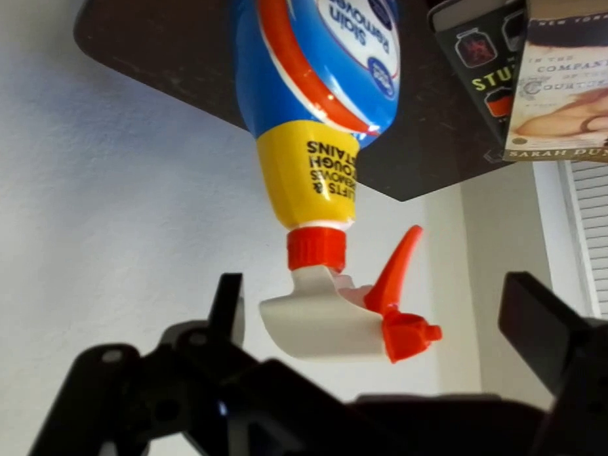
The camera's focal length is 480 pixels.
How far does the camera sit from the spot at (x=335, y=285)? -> 9.5 inches.
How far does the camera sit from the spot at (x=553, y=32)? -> 12.7 inches.
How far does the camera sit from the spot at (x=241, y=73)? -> 10.9 inches.
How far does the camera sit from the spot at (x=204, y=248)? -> 30.2 inches.
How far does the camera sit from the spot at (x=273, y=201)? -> 10.3 inches.
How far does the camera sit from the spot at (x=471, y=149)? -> 22.7 inches.
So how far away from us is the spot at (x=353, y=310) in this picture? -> 8.9 inches.
